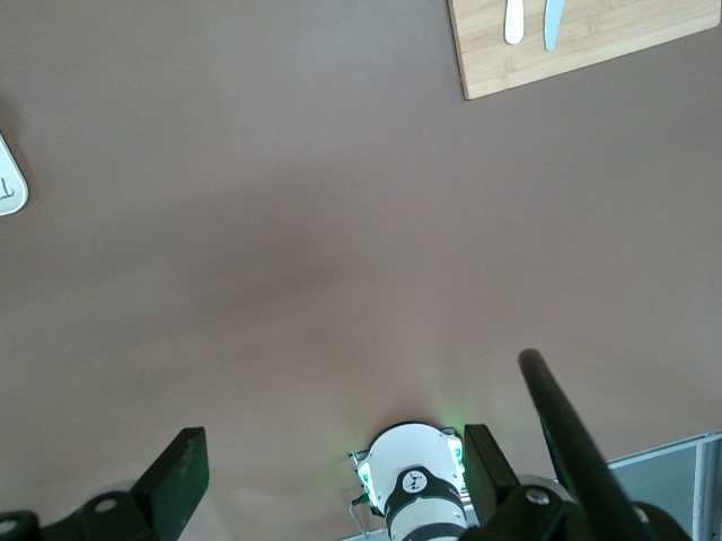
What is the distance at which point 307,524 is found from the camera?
815 mm

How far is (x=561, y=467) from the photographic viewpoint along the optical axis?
0.126 meters

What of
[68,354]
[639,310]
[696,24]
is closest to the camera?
[696,24]

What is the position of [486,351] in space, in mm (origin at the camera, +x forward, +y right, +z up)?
(709, 200, -128)

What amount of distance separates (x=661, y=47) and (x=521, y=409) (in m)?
0.579

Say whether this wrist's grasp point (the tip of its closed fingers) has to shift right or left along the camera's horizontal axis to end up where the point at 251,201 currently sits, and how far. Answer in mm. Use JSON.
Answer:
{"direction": "left", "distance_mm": 139}

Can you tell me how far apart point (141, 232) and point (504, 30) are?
20.79 inches

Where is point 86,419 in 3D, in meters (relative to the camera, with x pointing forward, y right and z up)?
(0.682, -0.437, -0.233)

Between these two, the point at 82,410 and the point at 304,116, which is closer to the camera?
the point at 304,116

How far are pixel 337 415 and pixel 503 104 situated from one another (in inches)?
21.08

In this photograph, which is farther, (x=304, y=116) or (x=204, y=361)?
(x=204, y=361)

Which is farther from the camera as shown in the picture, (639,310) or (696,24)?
(639,310)

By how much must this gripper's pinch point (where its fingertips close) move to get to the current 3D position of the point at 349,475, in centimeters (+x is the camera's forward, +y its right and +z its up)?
(61.4, -1.5, -30.4)

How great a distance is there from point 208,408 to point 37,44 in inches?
21.01

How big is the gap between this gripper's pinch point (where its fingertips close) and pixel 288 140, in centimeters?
46.5

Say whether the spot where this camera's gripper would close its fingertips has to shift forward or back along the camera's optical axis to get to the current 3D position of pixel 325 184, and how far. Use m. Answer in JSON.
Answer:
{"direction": "forward", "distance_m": 0.420}

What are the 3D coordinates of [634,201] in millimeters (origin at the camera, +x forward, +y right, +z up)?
(636, 398, 105)

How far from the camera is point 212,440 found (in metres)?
0.720

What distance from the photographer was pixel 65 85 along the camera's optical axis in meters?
0.510

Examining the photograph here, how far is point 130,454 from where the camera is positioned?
715 mm

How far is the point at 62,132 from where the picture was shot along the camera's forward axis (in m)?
0.529

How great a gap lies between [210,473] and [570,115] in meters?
0.795

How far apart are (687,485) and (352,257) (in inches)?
33.72

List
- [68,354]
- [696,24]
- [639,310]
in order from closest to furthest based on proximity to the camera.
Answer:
1. [696,24]
2. [68,354]
3. [639,310]

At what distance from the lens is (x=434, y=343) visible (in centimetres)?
69.3

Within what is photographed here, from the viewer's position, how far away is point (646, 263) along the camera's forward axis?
677mm

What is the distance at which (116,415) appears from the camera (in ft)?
2.246
